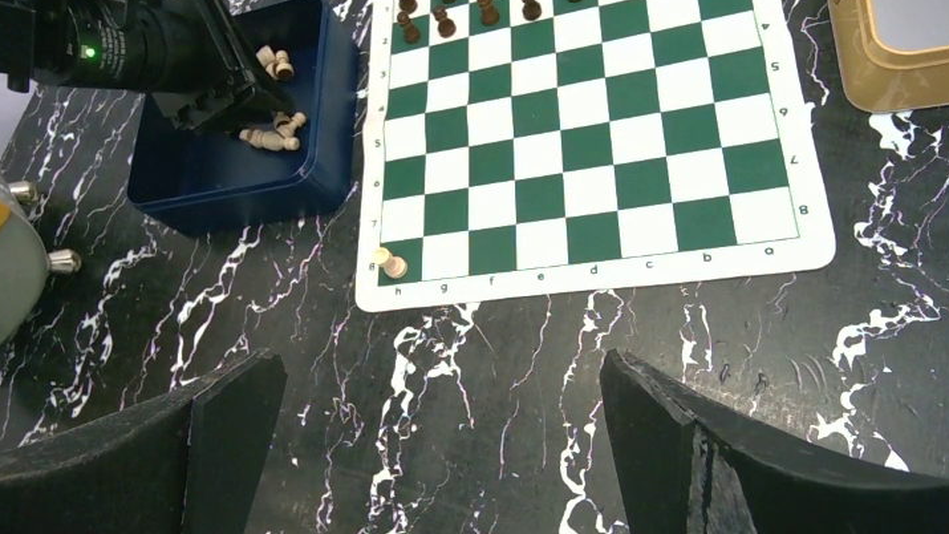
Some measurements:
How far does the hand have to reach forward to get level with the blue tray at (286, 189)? Approx. 10.7 in.
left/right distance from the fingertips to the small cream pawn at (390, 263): 1.8 in left.
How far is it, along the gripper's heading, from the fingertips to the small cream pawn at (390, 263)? Approx. 8.3 in.
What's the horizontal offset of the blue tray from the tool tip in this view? 5.1 in left.
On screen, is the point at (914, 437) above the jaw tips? No.
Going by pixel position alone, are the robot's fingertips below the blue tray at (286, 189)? Yes.
